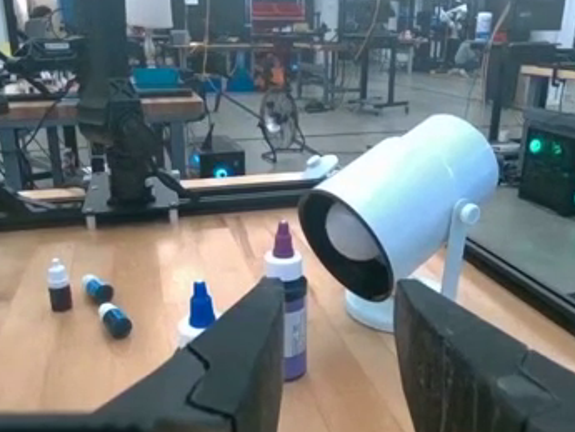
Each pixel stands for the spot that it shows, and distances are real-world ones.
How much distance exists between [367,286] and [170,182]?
404 millimetres

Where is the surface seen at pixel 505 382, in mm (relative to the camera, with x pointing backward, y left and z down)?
(-65, -26, 20)

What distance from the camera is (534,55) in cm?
282.5

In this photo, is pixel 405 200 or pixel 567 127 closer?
pixel 405 200

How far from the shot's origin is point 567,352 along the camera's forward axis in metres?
0.430

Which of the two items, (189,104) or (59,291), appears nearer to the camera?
(59,291)

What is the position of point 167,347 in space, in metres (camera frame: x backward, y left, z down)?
(-0.434, 0.096, 0.106)

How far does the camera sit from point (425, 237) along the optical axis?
422 millimetres

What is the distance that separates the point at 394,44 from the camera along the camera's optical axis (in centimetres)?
418.5

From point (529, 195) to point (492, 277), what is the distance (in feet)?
8.996

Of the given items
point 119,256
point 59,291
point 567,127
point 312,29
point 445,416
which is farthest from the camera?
point 312,29

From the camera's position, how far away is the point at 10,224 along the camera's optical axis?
0.696 meters

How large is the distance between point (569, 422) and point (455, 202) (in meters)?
0.393

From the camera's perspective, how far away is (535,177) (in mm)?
2986

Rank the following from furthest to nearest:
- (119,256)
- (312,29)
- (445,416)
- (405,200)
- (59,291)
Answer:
(312,29) > (119,256) > (59,291) > (405,200) > (445,416)

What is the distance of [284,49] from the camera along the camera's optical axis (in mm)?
3981

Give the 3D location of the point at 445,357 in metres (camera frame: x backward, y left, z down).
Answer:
(-0.077, -0.023, 0.020)

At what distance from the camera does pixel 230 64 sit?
3.933m

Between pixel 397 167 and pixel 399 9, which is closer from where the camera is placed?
pixel 397 167

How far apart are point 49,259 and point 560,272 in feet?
6.917

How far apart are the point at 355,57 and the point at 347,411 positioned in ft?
13.473

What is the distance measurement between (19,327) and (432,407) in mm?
461

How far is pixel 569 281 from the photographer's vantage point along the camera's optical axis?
2.115 m
